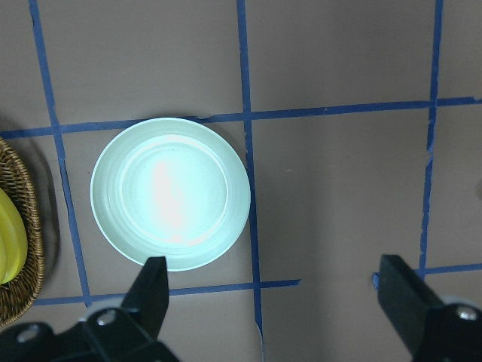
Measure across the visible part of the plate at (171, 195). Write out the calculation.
True span ≈ 19.8 cm
Edges: (91, 177), (248, 210)
Apparent span = √((248 - 91)² + (210 - 177)²) = 160 px
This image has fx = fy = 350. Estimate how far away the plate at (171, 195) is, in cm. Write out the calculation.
Depth = focal length × true span / apparent span = 350 × 19.8 / 160 = 43.3 cm
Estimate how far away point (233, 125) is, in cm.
44.5
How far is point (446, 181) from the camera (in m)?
0.476
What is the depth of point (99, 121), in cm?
43.6
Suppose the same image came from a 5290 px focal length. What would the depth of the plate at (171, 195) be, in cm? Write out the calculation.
Depth = focal length × true span / apparent span = 5290 × 19.8 / 160 = 654.6 cm
